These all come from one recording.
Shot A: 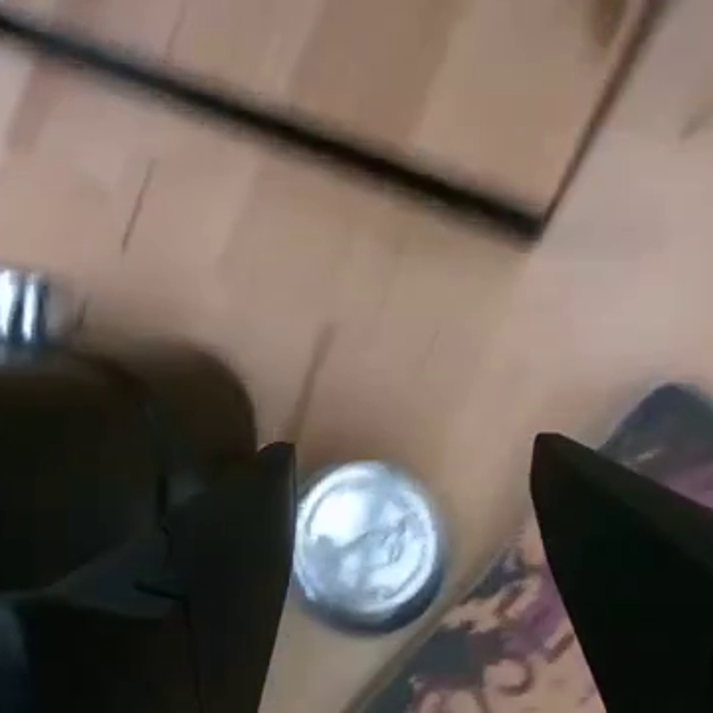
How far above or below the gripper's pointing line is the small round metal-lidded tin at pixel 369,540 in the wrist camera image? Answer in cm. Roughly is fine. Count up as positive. -6
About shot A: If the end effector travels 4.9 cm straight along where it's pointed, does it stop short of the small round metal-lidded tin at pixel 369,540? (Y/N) Y
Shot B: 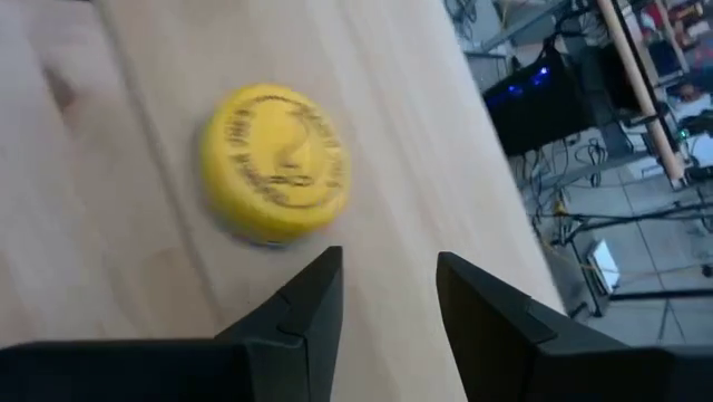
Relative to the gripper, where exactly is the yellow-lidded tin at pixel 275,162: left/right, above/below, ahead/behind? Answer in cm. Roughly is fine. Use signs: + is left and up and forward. [+3, +3, +0]
